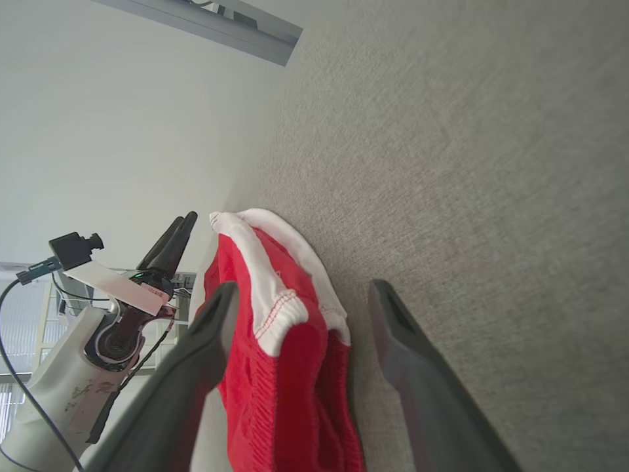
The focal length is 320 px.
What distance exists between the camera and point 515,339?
0.100 meters

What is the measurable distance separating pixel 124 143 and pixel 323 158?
600mm

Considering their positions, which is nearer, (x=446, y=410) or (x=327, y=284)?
(x=446, y=410)

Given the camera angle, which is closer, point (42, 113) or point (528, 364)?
point (528, 364)

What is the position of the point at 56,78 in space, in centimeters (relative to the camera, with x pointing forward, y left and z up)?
(53.4, 43.7, 26.8)

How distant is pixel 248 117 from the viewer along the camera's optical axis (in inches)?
25.54

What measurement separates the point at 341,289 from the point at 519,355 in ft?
0.328

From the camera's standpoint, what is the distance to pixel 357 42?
22.1cm

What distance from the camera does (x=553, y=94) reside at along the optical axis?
102mm

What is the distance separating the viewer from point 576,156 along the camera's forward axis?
94 mm

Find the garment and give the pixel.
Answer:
(287, 381)

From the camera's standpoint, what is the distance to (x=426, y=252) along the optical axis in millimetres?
134

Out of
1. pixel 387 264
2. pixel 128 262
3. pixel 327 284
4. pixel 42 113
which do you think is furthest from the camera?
pixel 128 262

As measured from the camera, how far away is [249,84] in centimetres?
59.3

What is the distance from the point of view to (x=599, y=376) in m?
0.082

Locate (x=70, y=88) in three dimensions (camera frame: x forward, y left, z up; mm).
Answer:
(553, 426, 257)

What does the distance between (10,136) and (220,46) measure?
18.09 inches
